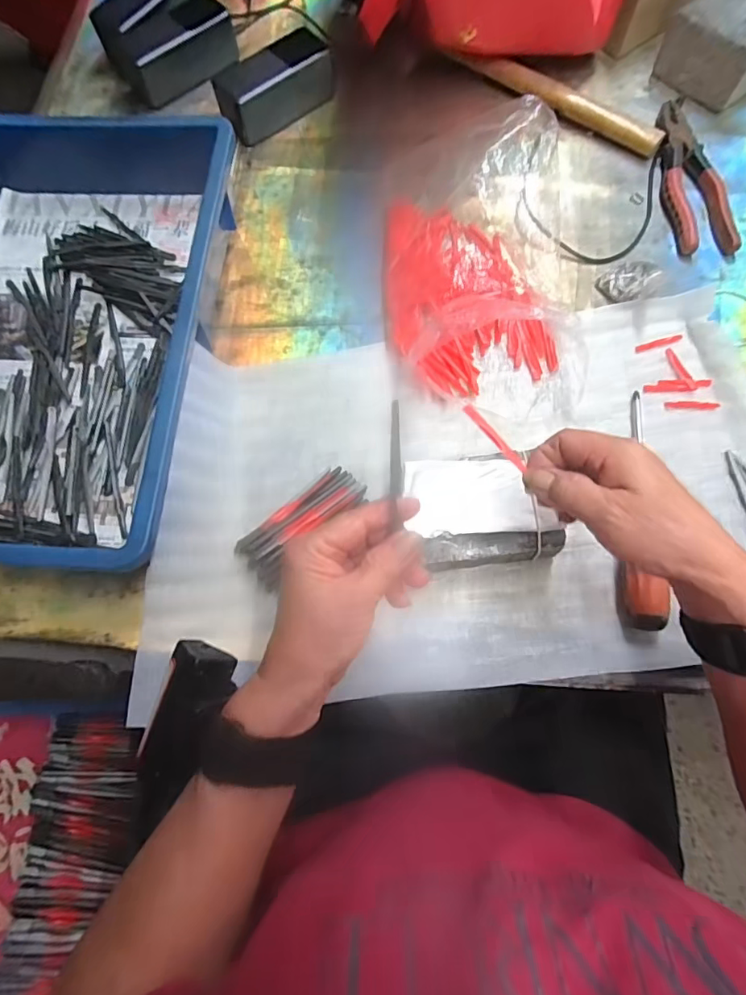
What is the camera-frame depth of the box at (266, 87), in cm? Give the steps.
Edge pixels: (222, 115), (330, 53)
Real size across the line of sight ≈ 13.9 cm
Size in pixels = √((330 - 222)² + (115 - 53)²) = 125 px
Focal length ≈ 500 px
Distance from the camera = focal length · real size / size in pixels = 500 · 13.9 / 125 = 55.6 cm
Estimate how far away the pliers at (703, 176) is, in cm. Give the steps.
Edge pixels: (673, 99), (727, 260)
Real size across the line of sight ≈ 17.7 cm
Size in pixels = √((727 - 673)² + (260 - 99)²) = 170 px
Distance from the camera = focal length · real size / size in pixels = 500 · 17.7 / 170 = 52.1 cm
